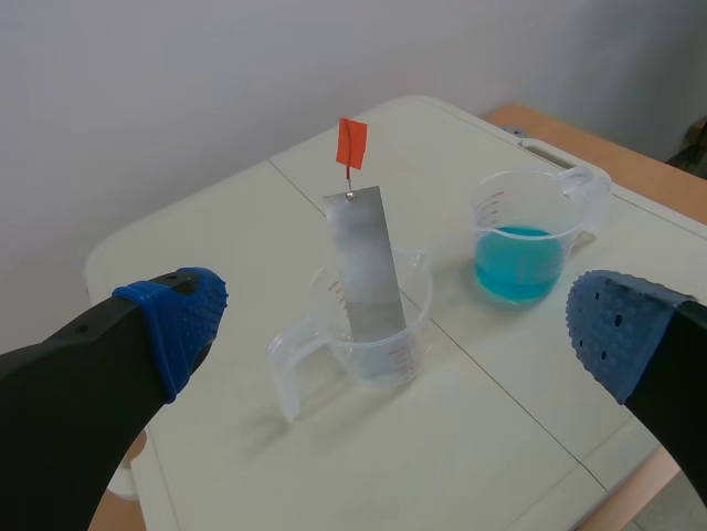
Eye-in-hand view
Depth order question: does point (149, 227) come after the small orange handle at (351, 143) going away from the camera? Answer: yes
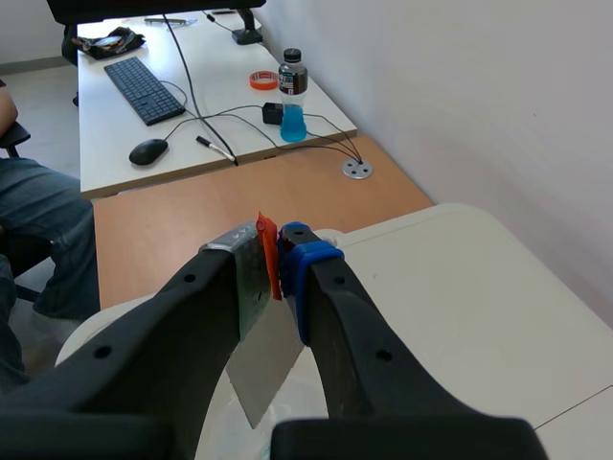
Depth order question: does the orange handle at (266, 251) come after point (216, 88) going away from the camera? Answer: no
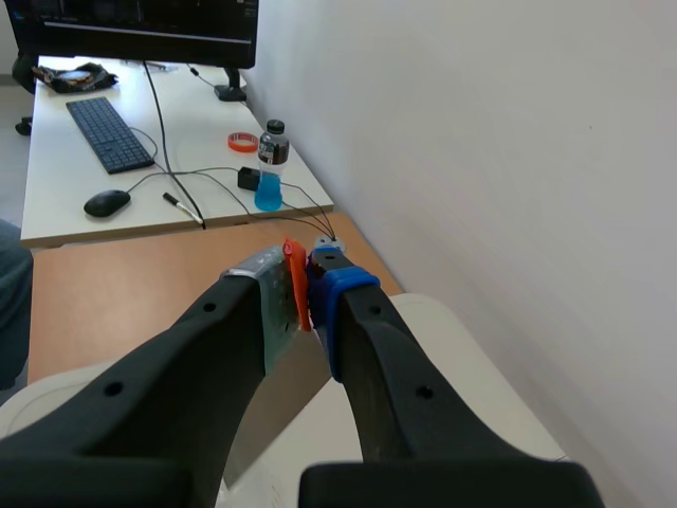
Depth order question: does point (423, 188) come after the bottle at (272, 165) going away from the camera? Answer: no
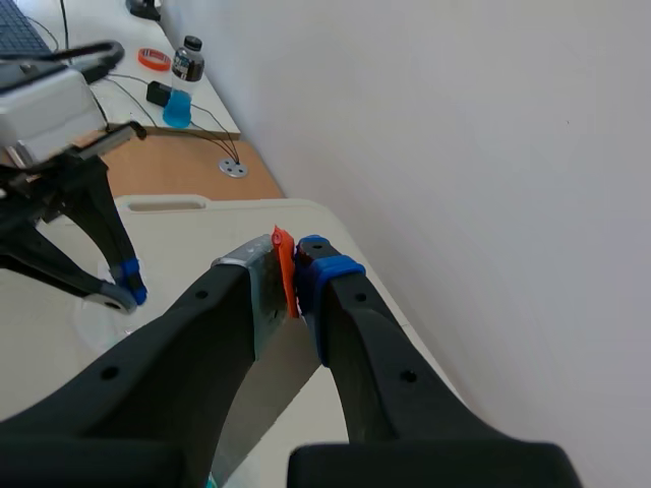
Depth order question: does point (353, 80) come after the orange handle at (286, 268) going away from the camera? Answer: yes
